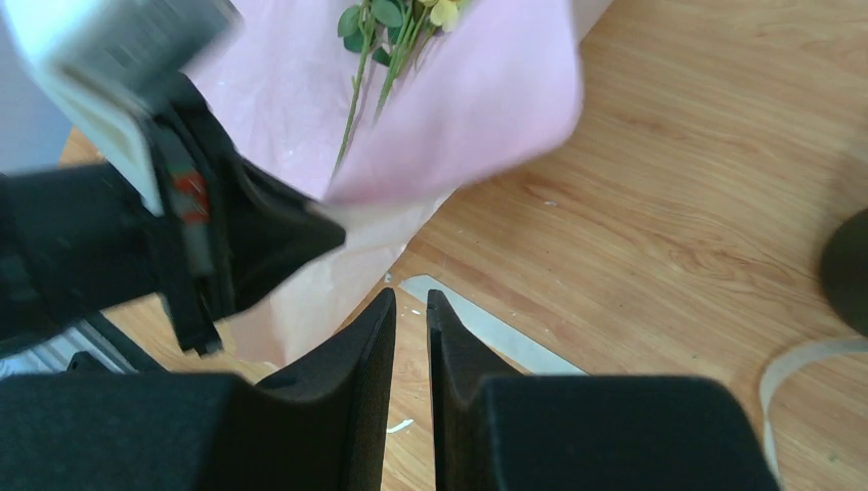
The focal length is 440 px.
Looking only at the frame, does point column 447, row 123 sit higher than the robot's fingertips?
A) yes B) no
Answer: A) yes
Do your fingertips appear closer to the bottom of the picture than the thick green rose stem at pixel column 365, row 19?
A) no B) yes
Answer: B) yes
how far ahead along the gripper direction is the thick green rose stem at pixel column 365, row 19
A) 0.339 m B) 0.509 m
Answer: A) 0.339 m
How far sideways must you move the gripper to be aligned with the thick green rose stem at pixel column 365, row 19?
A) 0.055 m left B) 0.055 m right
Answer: A) 0.055 m left
